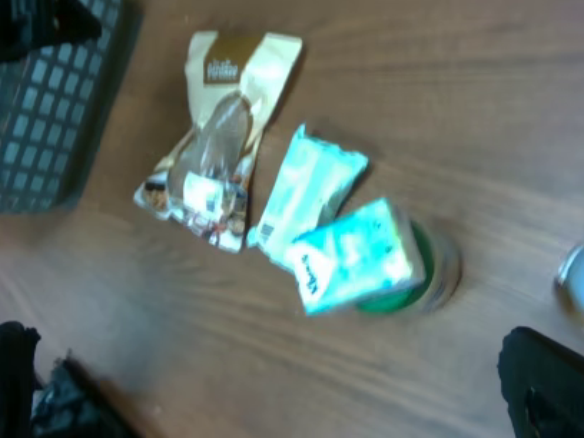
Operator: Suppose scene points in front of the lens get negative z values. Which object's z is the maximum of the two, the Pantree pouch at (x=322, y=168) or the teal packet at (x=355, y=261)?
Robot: The teal packet
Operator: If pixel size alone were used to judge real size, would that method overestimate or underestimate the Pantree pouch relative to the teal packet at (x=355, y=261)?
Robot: Underestimate
